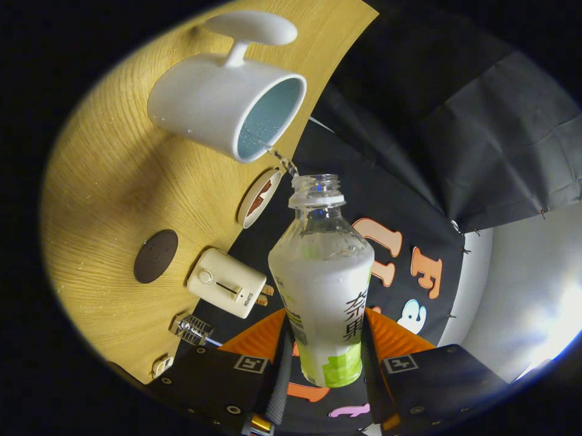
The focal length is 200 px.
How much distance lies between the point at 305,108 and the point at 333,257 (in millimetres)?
452

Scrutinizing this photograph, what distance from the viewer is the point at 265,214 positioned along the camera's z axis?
0.718 metres

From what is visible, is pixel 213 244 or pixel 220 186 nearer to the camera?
pixel 220 186

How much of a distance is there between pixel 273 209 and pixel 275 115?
2.009 feet

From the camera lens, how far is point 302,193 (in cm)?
9.6

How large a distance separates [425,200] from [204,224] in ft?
4.060

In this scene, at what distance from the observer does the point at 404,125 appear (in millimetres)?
758

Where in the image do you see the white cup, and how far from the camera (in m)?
(226, 109), 0.073 m

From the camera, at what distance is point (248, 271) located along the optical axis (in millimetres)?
381

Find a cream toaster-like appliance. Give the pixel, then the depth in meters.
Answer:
(227,282), 0.350 meters

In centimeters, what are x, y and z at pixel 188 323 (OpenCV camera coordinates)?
(-28.3, 29.9, 39.1)

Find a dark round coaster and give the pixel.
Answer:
[156,255]

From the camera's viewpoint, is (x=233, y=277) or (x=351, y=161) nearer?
(x=233, y=277)

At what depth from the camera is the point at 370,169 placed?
0.963 metres

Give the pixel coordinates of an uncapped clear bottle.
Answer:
[323, 272]

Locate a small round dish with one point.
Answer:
(259,197)

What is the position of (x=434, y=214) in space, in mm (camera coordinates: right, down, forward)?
(915, -35, 1037)

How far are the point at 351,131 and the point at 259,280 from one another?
917 millimetres

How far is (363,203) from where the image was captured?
863mm

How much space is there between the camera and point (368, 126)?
0.845m

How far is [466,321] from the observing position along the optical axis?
1.029 metres

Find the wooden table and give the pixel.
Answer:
(110,175)

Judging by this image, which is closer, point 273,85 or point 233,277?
point 273,85
